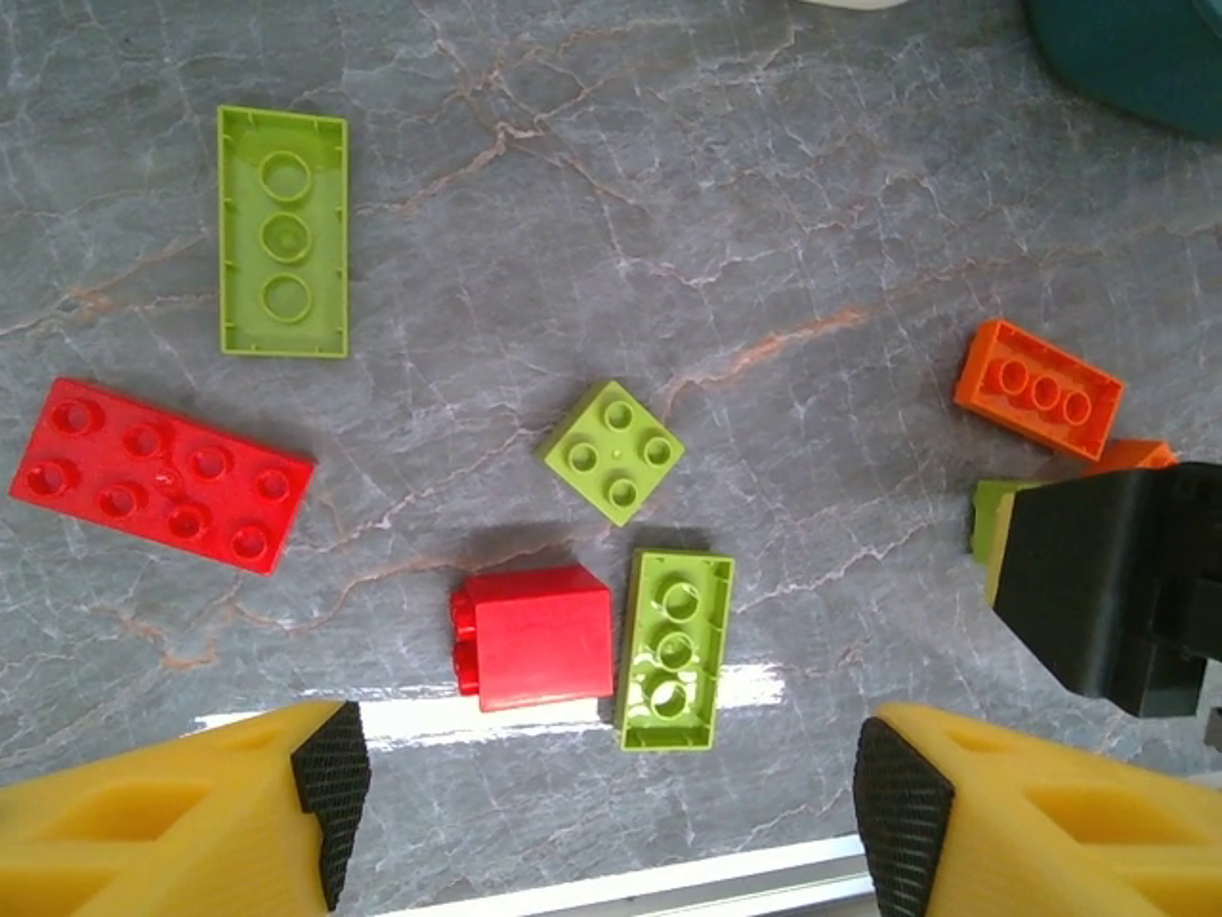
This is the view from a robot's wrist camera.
Moving your eyes downward from the top of the picture, which do you hit first: the glossy orange brick located at (1020,381) or the lime-green plastic lego brick located at (281,170)?

The lime-green plastic lego brick.

If the camera image is displayed rotated a half-turn, which side, left or right, would the glossy orange brick located at (1020,381) be on relative to the lime-green plastic lego brick located at (281,170)?

Left.

Which way, right or left in the camera view, would the glossy orange brick located at (1020,381) need to slide to close the horizontal gap with the lime-green plastic lego brick located at (281,170)?

Left.

Ranking the objects by how close they appear to the image's bottom edge, closest first, does the lime-green plastic lego brick located at (281,170) rank above the glossy orange brick located at (1020,381)?

No.

